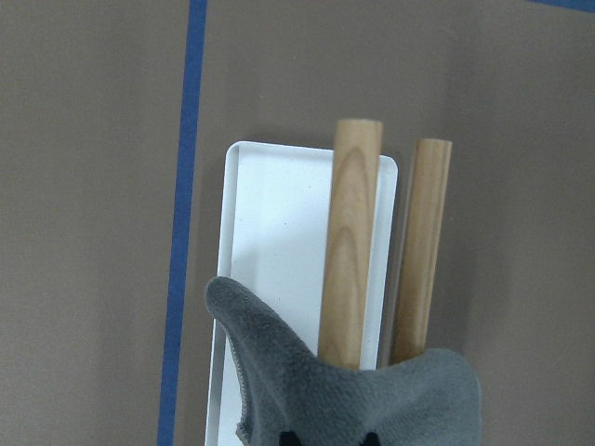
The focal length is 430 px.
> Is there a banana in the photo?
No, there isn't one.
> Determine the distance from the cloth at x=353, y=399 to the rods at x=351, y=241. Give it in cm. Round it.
6
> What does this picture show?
A white tray, two wooden rods and a dark gray cloth are seen on a grayish-brown surface with a blue stripe.
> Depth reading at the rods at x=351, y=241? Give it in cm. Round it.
16
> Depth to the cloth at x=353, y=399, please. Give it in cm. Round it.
13
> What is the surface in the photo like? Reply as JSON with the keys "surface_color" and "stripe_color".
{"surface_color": "grayish brown", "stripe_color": "blue"}
